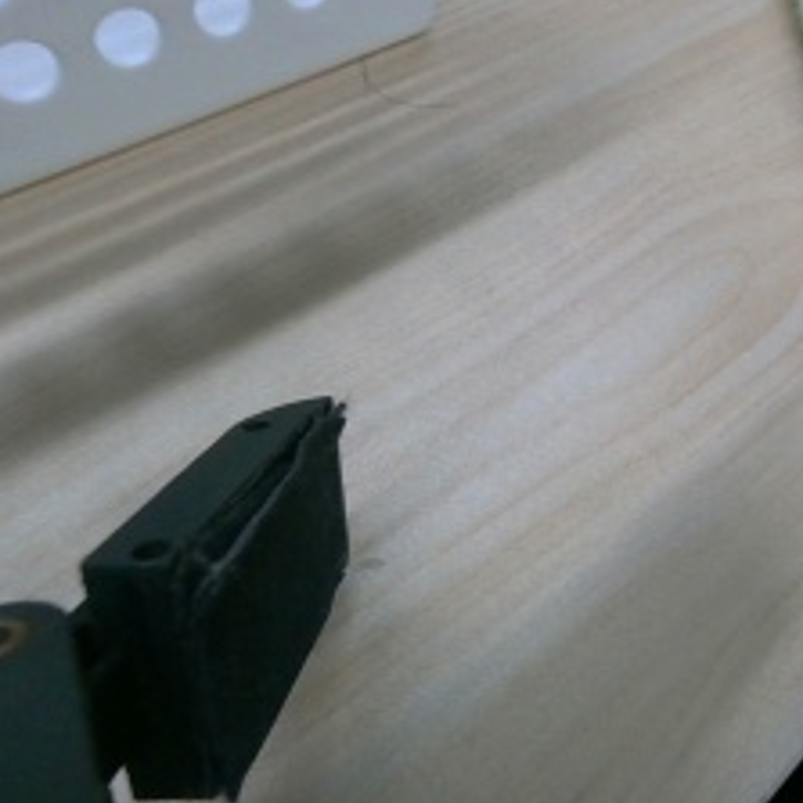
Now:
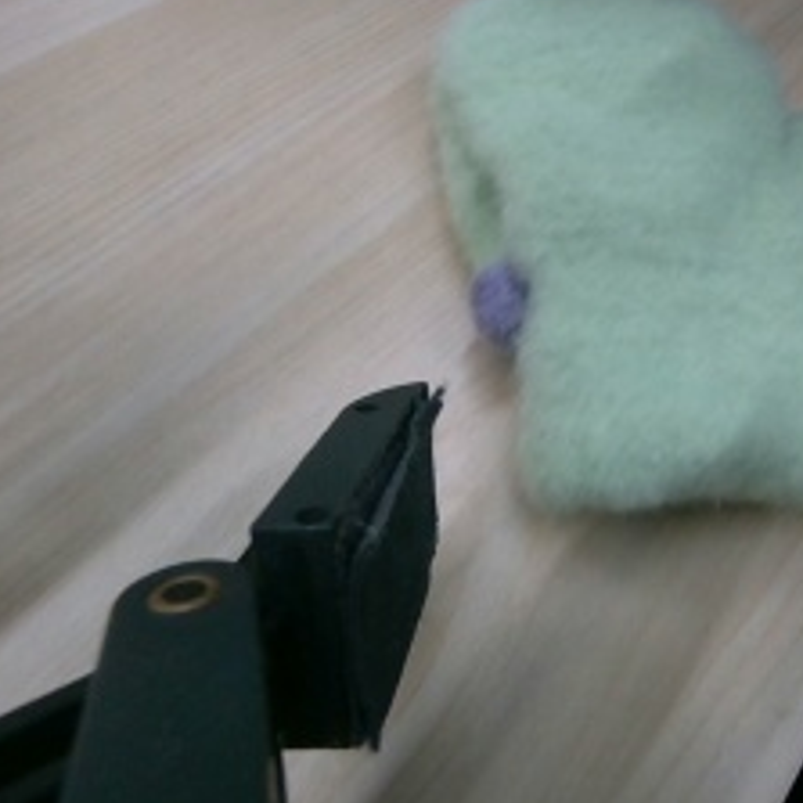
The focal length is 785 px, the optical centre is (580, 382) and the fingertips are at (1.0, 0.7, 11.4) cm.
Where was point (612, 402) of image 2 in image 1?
out of view
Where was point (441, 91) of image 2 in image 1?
out of view
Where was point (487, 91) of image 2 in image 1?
out of view
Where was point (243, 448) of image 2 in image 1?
[647, 139]
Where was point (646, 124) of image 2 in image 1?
out of view
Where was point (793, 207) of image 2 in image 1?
out of view
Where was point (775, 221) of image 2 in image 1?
out of view
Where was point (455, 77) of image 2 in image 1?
out of view
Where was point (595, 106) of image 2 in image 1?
out of view
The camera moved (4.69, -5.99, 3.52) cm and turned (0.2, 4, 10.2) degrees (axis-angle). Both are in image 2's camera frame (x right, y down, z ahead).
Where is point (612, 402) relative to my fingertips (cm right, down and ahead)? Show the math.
In image 1: out of view, so can't triangulate
Estimated depth ≈ 11.5 cm
Right of the camera = (x − centre x) × depth ÷ focal length = (612 − 580) × 11.5 ÷ 785 = 0.5 cm
Down from the camera = (y − centre y) × depth ÷ focal length = (402 − 382) × 11.5 ÷ 785 = 0.3 cm
From the fingertips = (right, down, depth) − fingertips = (0.5, 0.3, 11.5) − (1.0, 0.7, 11.4) = (-0.5, -0.4, 0.1) cm
If I closed now, would that point be between the fingertips? yes
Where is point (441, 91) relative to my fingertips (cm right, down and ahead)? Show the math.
In image 1: out of view, so can't triangulate
Estimated depth ≈ 14.9 cm
Right of the camera = (x − centre x) × depth ÷ focal length = (441 − 580) × 14.9 ÷ 785 = -2.6 cm
Down from the camera = (y − centre y) × depth ÷ focal length = (91 − 382) × 14.9 ÷ 785 = -5.5 cm
From the fingertips = (right, down, depth) − fingertips = (-2.6, -5.5, 14.9) − (1.0, 0.7, 11.4) = (-3.6, -6.2, 3.5) cm
If I closed now, would that point be between the fingertips? no
